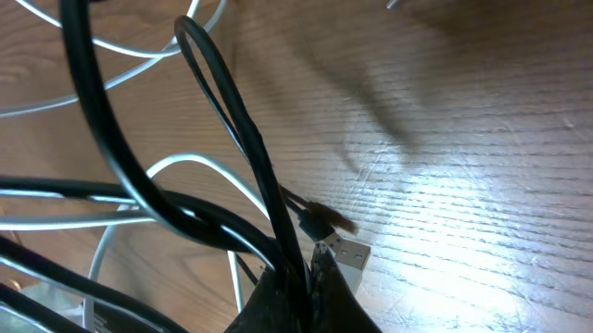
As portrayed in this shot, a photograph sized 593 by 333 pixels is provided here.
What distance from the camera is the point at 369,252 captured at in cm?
17.6

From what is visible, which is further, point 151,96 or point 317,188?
point 151,96

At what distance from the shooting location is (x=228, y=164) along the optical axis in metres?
0.217

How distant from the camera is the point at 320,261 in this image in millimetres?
81

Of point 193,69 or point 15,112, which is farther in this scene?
point 15,112

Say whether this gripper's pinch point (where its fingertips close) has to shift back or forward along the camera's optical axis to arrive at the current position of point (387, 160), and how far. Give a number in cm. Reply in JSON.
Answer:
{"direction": "forward", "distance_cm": 5.6}

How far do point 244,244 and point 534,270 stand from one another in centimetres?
13.3

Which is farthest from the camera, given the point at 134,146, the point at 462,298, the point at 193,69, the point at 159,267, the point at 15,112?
the point at 15,112

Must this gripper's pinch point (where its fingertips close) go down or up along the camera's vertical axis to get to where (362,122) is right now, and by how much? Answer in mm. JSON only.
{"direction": "up", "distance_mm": 56}

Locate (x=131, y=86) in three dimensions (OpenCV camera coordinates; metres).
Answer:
(-0.136, -0.066, 0.250)

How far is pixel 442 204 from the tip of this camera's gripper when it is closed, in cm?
8.8

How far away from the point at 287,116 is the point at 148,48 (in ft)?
0.416

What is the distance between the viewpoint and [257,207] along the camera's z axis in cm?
21.7

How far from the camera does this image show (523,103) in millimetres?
113

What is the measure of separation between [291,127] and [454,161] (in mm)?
87

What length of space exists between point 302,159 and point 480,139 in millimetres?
91

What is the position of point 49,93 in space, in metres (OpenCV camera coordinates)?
(-0.282, -0.083, 0.343)

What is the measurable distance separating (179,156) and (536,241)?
23.4 cm

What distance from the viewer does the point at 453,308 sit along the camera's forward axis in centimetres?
16.0

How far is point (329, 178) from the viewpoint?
17.4 centimetres

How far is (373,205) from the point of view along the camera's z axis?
6.46 inches

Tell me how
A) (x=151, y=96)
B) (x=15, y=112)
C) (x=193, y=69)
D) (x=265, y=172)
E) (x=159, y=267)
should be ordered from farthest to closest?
(x=15, y=112) → (x=159, y=267) → (x=151, y=96) → (x=193, y=69) → (x=265, y=172)

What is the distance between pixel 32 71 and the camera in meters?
0.347

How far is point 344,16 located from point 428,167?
0.265 ft

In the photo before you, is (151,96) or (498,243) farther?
(151,96)

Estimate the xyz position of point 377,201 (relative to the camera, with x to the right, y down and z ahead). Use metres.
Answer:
(0.045, 0.019, 0.162)

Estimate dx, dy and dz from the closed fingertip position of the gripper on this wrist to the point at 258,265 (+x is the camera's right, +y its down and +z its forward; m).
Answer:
(-0.028, 0.045, 0.146)
